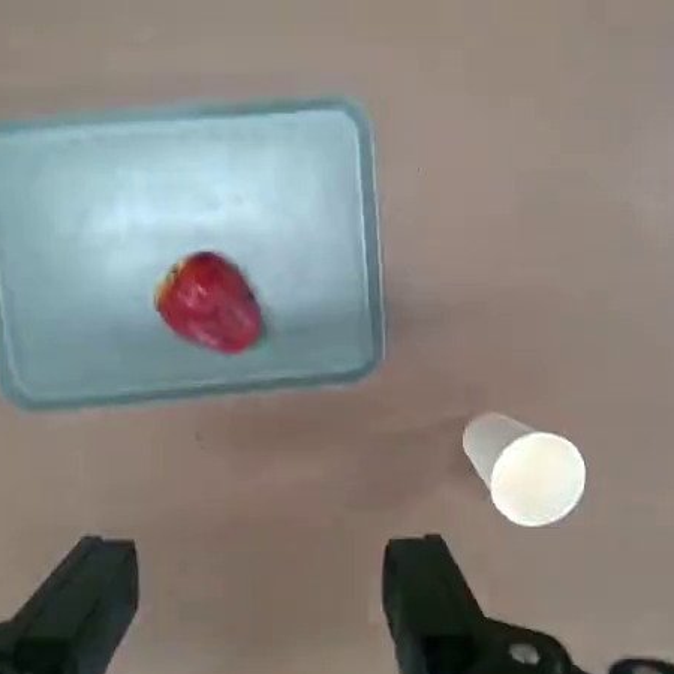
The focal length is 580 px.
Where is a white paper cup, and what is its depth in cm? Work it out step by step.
Position in the image: (526, 472)
Edges: (501, 414), (559, 519)
Apparent size = √((559 − 501)² + (519 − 414)²) = 120 px
Physical size ≈ 10.5 cm
Distance from the camera = focal length × physical size ÷ apparent size = 580 × 10.5 ÷ 120 = 50.8 cm
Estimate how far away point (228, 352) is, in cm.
48.4
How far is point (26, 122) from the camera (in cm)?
48.3
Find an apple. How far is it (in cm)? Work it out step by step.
Position in the image: (208, 301)
Edges: (172, 266), (252, 345)
Apparent size = √((252 − 172)² + (345 − 266)²) = 112 px
Physical size ≈ 9.1 cm
Distance from the camera = focal length × physical size ÷ apparent size = 580 × 9.1 ÷ 112 = 47.1 cm
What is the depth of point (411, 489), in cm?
57.1
